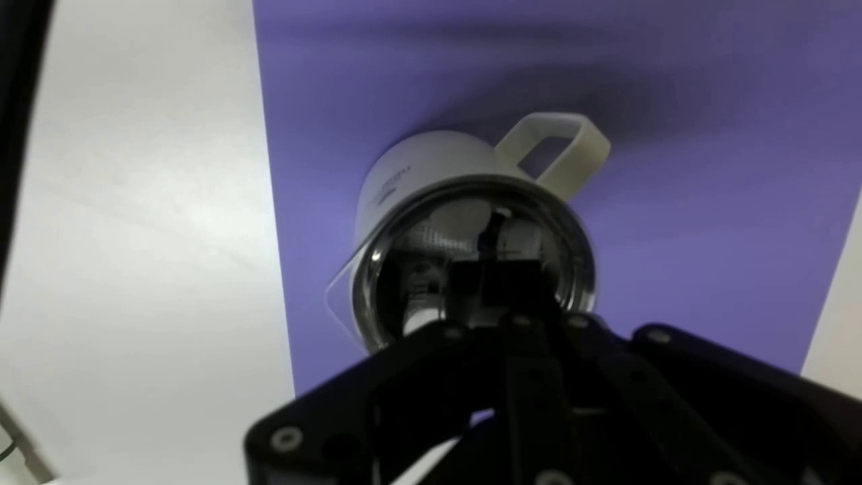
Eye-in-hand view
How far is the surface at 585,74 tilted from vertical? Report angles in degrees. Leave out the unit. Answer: 89
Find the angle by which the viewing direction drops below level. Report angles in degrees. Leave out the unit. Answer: 67
